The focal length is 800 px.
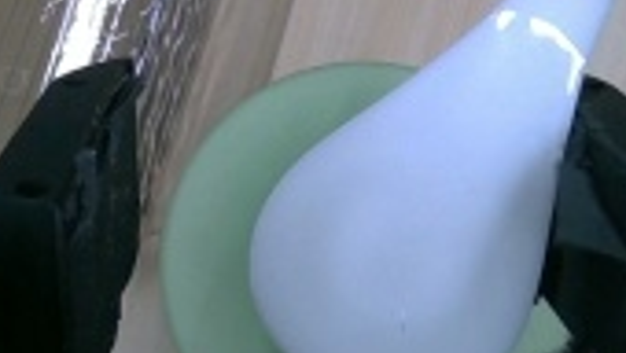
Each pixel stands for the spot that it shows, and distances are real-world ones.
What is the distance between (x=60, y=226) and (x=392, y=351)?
3.9cm

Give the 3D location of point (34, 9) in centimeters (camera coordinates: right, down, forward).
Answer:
(-12.7, -7.6, 35.0)

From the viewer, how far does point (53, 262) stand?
0.238ft

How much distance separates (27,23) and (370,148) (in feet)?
0.98

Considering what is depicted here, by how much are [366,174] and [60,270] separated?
0.04 metres

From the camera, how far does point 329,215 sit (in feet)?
0.30

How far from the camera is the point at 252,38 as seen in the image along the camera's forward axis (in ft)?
1.14

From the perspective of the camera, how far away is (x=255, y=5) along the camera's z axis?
34.8 centimetres

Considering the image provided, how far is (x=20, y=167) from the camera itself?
0.08 m

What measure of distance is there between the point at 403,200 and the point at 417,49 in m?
0.26

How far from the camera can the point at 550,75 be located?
0.313ft

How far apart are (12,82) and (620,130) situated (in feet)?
1.01

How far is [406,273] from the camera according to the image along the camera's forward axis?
91 millimetres

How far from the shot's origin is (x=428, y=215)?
0.299 feet

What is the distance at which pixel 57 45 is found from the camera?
1.142ft

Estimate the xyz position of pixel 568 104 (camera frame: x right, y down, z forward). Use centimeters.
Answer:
(3.0, -0.9, 9.6)

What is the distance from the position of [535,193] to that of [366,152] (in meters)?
0.02

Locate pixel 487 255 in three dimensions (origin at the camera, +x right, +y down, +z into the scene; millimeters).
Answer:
(19, 8, 91)
